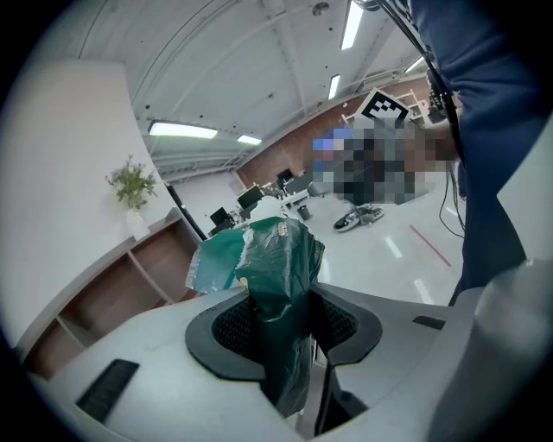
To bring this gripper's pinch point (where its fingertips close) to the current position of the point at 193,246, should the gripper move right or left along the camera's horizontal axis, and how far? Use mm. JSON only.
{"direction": "left", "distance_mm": 408}

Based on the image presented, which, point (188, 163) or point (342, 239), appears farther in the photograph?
point (188, 163)

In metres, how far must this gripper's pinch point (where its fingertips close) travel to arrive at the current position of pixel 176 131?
2.147

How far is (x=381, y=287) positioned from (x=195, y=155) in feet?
13.400

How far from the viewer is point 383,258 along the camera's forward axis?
1108mm

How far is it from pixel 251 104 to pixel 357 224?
10.468 ft

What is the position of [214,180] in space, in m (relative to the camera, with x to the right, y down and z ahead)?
(-2.411, -1.487, 4.499)

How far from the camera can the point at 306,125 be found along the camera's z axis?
163.13 inches

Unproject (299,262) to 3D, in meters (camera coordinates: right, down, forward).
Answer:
(0.013, 0.028, 0.083)

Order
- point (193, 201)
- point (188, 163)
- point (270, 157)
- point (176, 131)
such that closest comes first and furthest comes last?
point (176, 131) → point (188, 163) → point (193, 201) → point (270, 157)

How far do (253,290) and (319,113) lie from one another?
5.613 m

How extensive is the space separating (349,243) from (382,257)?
54.1 centimetres

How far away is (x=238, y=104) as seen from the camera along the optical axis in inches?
79.80

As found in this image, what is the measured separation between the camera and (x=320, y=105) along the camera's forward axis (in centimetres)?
352.3

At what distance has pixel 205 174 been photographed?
13.783ft

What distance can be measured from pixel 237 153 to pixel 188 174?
6.023 feet

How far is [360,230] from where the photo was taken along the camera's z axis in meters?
1.707

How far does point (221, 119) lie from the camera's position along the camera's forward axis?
221.7cm

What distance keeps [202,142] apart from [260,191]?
1885 mm

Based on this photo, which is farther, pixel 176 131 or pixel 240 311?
pixel 176 131

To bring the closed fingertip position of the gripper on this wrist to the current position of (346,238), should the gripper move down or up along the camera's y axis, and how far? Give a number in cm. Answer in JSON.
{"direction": "down", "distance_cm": 21.2}

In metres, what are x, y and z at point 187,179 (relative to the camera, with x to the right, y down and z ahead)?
(-2.884, -1.311, 3.551)

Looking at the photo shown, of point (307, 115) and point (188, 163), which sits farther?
point (307, 115)

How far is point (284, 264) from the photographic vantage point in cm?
7.8

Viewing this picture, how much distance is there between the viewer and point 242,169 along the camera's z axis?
202.96 inches

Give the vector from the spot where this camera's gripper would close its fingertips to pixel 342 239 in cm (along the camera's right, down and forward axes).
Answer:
(92.6, 22.9, 169.6)

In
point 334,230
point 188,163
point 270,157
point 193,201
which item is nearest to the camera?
point 334,230
